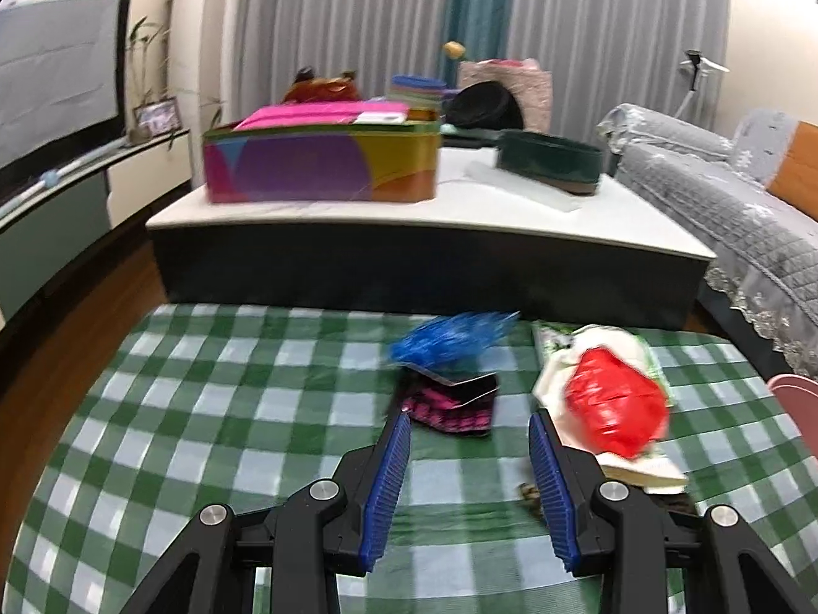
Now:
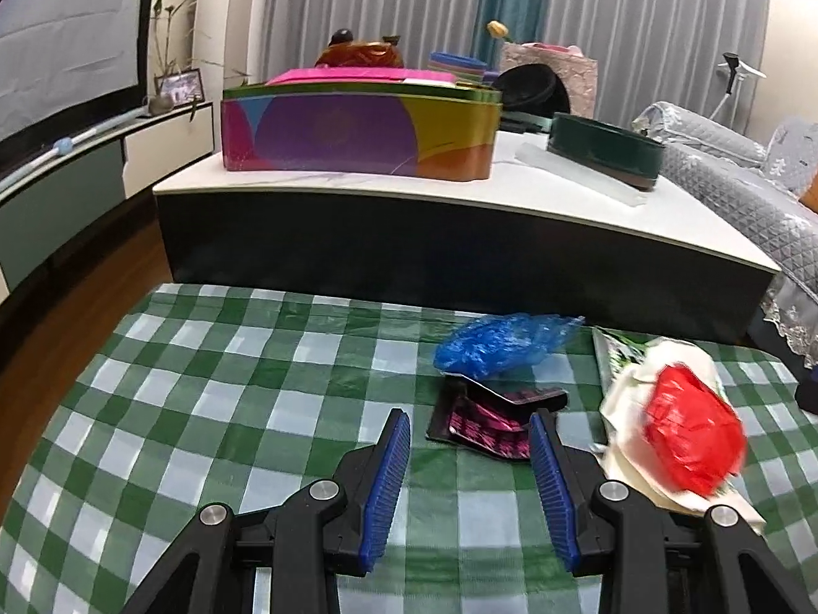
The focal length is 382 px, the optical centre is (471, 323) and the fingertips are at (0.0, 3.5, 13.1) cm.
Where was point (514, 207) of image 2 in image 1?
[457, 223]
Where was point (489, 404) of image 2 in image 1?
[435, 389]
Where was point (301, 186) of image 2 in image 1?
[274, 217]
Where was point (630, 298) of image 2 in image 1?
[574, 295]
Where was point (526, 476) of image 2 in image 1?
[469, 448]
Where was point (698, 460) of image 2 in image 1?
[615, 427]
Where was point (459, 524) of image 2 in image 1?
[412, 489]
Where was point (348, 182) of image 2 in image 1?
[314, 210]
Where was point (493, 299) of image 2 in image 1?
[446, 303]
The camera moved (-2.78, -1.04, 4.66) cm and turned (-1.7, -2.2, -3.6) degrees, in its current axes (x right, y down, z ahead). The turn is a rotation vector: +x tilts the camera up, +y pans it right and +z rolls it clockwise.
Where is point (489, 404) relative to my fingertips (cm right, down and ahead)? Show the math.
Match in image 1: (435, 389)
Lens distortion: small
Corrected for the turn = (435, 389) rotated by (1.7, 2.2, 3.6) degrees = (446, 375)
Shift in x = 446 - 489 = -43 px
Pixels from centre = 446 - 471 = -25 px
Depth = (focal length * move right - pixels from centre * move ahead) / shift = (382 * (-2.78) - (-25) * 4.66) / (-43) = (-1061.96 - (-116.5)) / (-43) = -945.46 / (-43) = 22.0 cm
Right of the camera = (x - centre x) * depth / focal length = (489 - 471) * 22.0 / 382 = 1.0 cm
Down from the camera = (y - centre y) * depth / focal length = (404 - 323) * 22.0 / 382 = 4.7 cm
Offset = (right, down, depth) - fingertips = (1.0, 4.7, 22.0) - (0.0, 3.5, 13.1) = (1.0, 1.2, 8.9) cm
Between the fingers? no
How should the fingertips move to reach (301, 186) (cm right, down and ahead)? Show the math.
Match in image 1: (274, 217)
Lens distortion: too large to triangulate
Depth by eye: about 24.6 cm
Right of the camera: about -12.4 cm
Down from the camera: about -10.0 cm
Offset = (right, down, depth) - fingertips = (-12.4, -10.0, 24.6) - (0.0, 3.5, 13.1) = (-12.4, -13.5, 11.5) cm
Between the fingers? no
